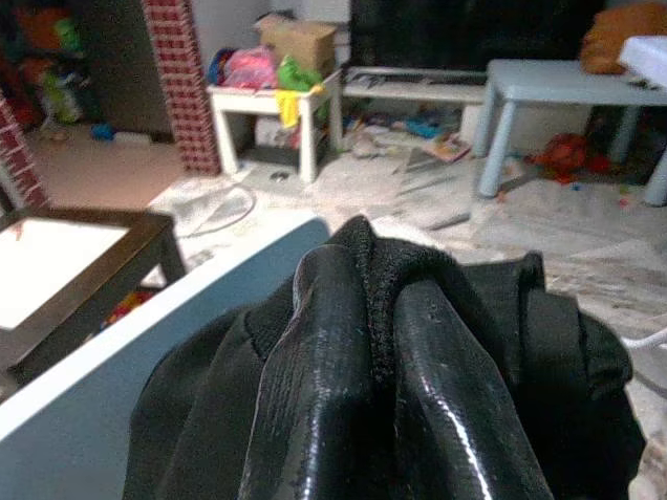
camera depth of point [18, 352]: 57.9 centimetres
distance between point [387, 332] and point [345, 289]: 1.0 centimetres
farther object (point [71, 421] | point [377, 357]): point [71, 421]
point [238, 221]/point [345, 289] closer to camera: point [345, 289]
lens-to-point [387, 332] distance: 6.8 centimetres
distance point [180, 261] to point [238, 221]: 61.9 centimetres
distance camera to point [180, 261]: 89.6 centimetres
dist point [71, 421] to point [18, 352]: 39.1 centimetres
